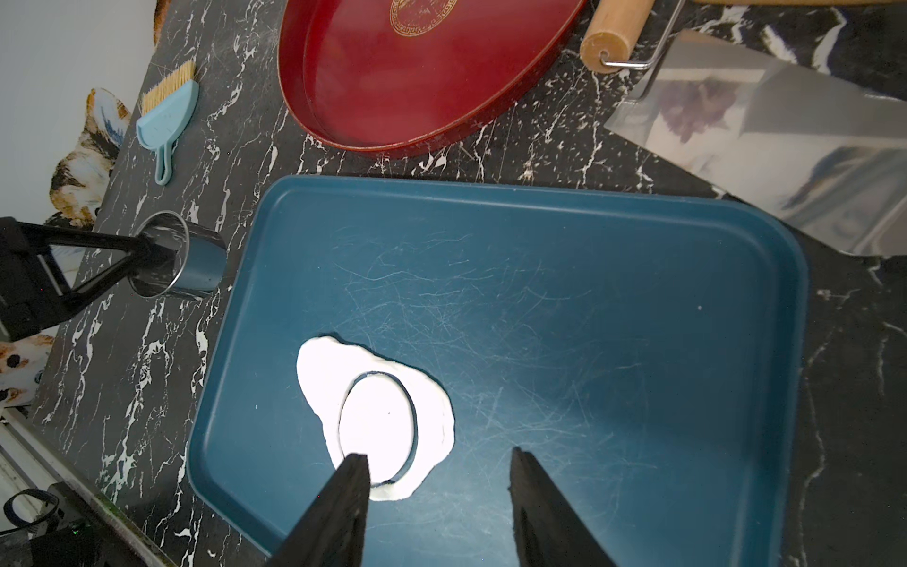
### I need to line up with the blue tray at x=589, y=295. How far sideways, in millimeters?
Close to 85 millimeters right.

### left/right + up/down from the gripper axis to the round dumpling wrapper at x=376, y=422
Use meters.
It's 0.045 meters left and 0.085 meters down.

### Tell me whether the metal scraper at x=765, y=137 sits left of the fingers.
no

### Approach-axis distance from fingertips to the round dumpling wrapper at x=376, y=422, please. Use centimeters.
9.2 centimeters more.

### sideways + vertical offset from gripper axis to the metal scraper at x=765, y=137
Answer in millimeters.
Go 173 millimeters right and 79 millimeters up.

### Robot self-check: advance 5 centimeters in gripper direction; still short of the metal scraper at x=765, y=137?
yes

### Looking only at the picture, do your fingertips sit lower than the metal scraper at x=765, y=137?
Yes.

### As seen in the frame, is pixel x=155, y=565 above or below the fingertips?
In the frame, pixel x=155, y=565 is below the fingertips.

